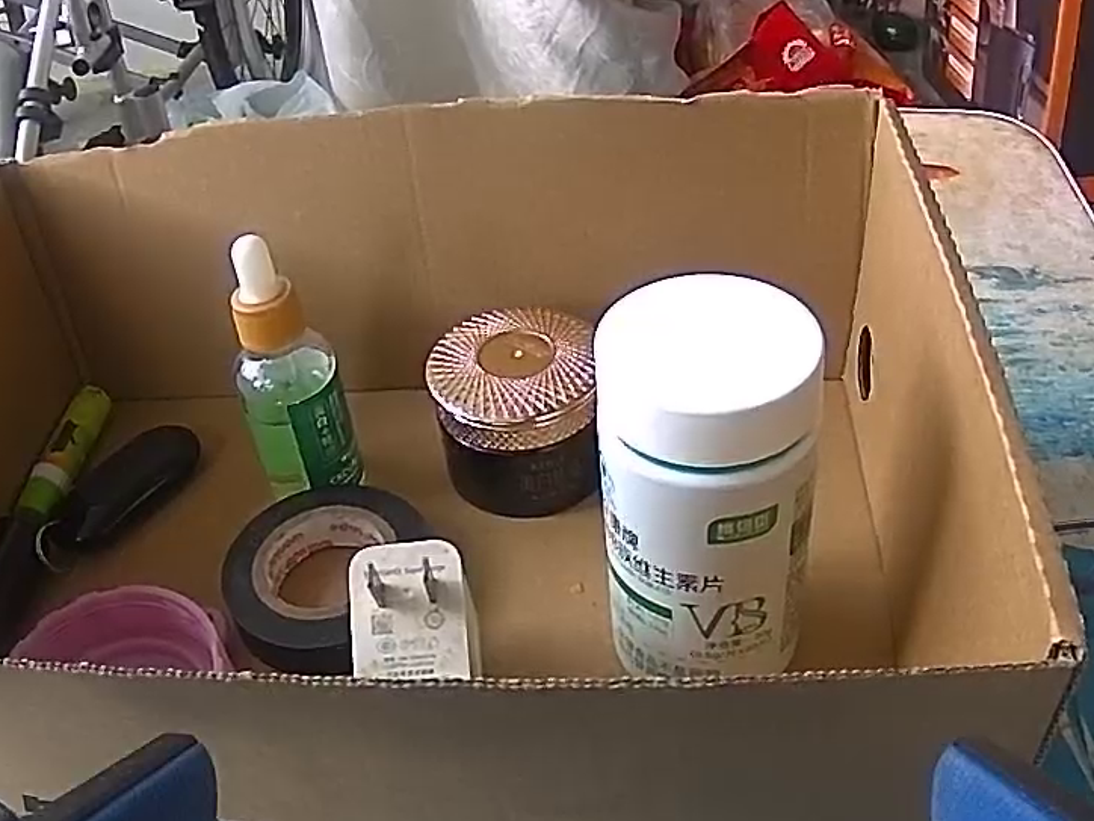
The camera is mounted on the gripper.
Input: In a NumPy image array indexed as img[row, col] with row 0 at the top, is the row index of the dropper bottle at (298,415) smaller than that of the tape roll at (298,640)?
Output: yes
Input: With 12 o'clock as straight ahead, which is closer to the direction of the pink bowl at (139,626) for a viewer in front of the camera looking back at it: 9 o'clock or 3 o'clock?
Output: 3 o'clock
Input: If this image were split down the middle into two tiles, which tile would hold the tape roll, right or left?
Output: left
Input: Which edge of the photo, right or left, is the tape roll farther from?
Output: right
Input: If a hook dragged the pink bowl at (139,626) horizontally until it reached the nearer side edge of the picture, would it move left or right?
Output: left
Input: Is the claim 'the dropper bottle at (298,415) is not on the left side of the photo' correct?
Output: no
